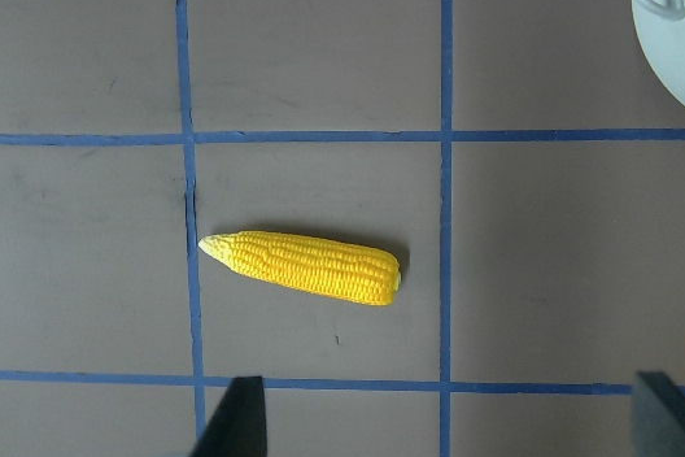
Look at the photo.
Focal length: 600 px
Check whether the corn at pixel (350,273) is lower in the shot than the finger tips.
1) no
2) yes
1)
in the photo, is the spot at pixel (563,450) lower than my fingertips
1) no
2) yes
2)
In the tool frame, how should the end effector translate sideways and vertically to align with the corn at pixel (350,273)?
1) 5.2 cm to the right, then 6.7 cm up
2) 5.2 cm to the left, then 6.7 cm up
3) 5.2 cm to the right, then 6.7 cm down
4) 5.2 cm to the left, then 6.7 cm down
4)
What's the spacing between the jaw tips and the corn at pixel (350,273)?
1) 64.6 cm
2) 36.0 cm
2)
